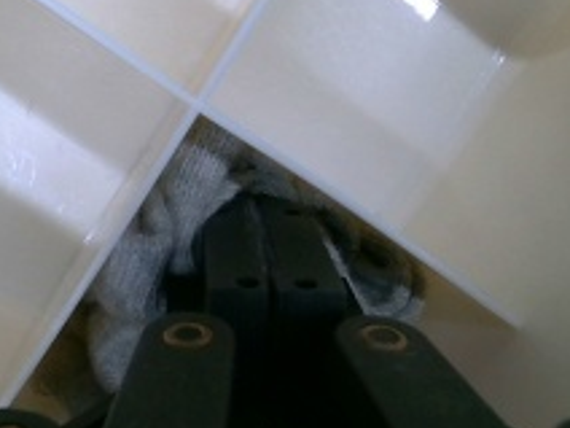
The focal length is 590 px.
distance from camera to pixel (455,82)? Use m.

Roughly 0.132m

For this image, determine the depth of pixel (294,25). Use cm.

Roughly 12.3cm

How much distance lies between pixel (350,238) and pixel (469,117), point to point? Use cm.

Roughly 5.0cm

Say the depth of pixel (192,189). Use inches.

Roughly 3.7in

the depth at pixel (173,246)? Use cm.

Roughly 9.2cm

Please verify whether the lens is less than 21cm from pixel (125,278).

Yes

